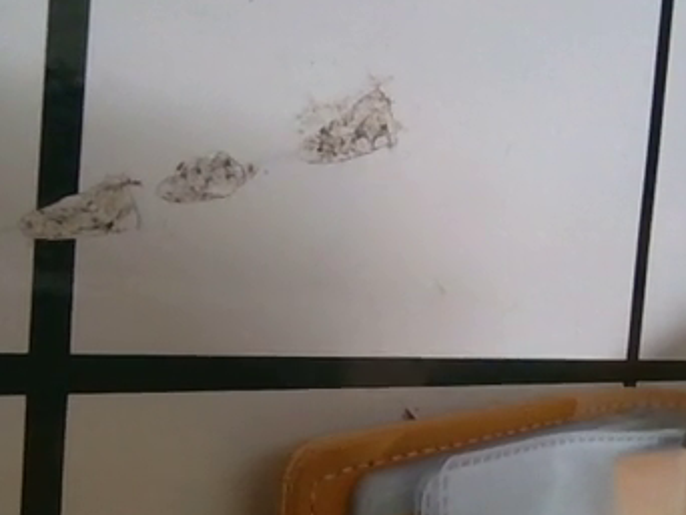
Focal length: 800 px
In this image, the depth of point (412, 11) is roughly 10.4 centimetres.
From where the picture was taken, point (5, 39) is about 7.5 centimetres away.
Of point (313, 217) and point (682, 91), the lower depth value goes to point (313, 217).
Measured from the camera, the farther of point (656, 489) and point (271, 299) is point (656, 489).
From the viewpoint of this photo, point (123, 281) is 8.1 centimetres away.
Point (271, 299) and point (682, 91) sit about 9.3 centimetres from each other.
